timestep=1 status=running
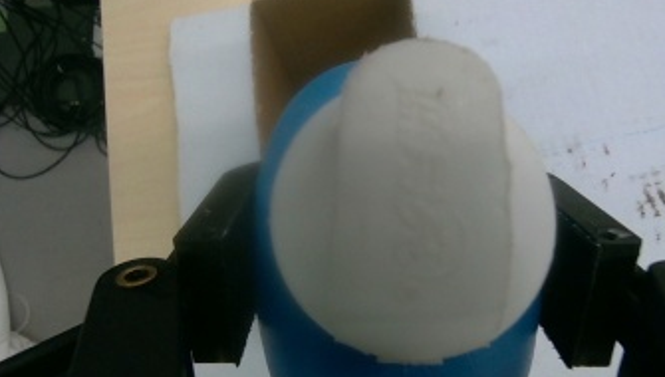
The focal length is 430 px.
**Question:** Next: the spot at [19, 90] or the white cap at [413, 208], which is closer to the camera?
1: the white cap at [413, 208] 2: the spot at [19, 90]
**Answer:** 1

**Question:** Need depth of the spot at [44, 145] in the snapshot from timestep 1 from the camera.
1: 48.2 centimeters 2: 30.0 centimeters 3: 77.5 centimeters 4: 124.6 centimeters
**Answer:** 4

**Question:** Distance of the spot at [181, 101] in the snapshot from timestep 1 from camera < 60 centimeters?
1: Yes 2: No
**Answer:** 1

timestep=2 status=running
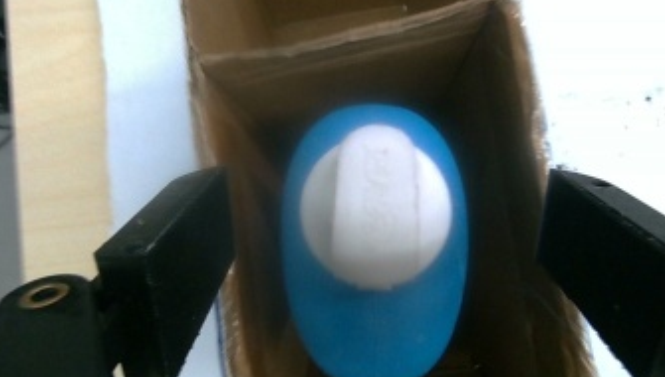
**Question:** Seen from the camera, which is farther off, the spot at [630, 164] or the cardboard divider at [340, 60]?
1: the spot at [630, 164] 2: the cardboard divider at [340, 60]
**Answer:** 1

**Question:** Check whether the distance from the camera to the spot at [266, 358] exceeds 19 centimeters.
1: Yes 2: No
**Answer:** 2

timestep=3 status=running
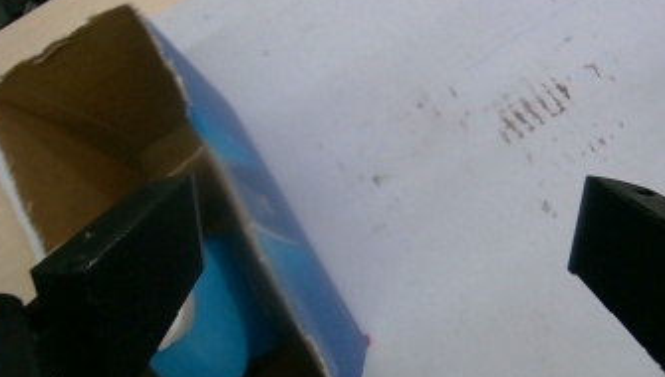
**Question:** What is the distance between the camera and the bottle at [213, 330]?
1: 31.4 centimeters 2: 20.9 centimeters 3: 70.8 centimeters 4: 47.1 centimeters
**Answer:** 2

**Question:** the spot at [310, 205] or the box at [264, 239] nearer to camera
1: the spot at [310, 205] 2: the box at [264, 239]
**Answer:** 2

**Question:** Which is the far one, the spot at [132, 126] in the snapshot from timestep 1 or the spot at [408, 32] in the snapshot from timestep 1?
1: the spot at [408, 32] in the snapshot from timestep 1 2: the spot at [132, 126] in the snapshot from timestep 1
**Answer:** 2

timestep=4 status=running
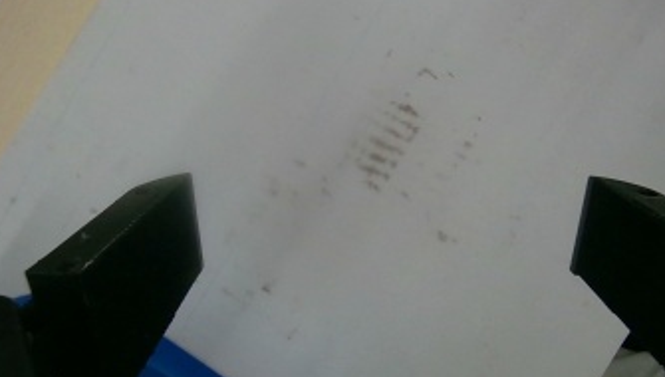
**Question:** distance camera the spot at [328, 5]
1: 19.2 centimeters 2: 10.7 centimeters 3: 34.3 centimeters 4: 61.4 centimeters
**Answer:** 3

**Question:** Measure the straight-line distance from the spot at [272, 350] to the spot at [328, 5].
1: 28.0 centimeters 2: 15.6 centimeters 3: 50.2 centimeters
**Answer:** 1

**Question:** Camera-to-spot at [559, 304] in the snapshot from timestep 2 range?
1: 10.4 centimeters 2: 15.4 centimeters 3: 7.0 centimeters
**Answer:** 1

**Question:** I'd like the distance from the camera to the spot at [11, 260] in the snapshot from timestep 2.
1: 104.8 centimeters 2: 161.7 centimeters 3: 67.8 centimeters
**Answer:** 1

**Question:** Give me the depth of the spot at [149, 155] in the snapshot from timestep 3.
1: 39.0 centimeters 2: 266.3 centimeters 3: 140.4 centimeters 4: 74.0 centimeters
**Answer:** 1

